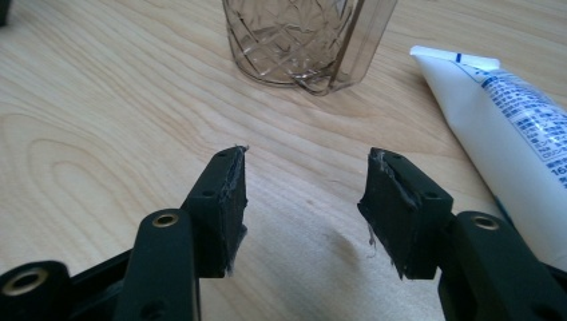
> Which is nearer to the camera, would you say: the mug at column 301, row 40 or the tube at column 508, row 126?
the tube
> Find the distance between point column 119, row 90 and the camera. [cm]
approx. 16.9 cm
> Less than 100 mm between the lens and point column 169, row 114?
nope
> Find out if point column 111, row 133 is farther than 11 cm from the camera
yep
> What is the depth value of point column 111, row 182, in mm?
approx. 132 mm
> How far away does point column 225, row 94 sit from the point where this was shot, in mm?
approx. 169 mm
